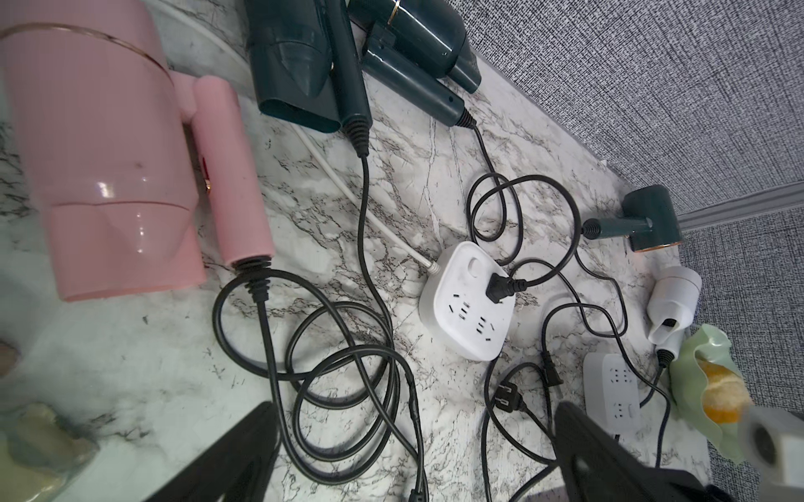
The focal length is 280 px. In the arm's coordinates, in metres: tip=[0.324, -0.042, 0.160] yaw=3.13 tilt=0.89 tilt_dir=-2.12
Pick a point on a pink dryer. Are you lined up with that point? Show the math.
Pink dryer: pixel (100, 173)
Where the gripper would land if it went straight down: (314, 373)
Gap right in the picture: about -0.117 m
Gap up in the picture: about 0.095 m
Picture right, in the arm's axes = (cos(yaw), sin(yaw)) = (cos(3.13), sin(3.13)) = (-1.000, 0.012)
Picture up, in the arm's axes = (-sin(yaw), cos(yaw)) = (-0.012, -1.000)
Move = gap right * picture right + gap up * picture up = -0.117 * (-1.000, 0.012) + 0.095 * (-0.012, -1.000) = (0.116, -0.096) m
New position = tip + move = (0.324, -0.042) + (0.116, -0.096) = (0.440, -0.138) m
Length of the move = sqrt(0.116^2 + (-0.096)^2) = 0.151 m
Lined up (within 0.02 m)? 0.151 >= 0.02, so no
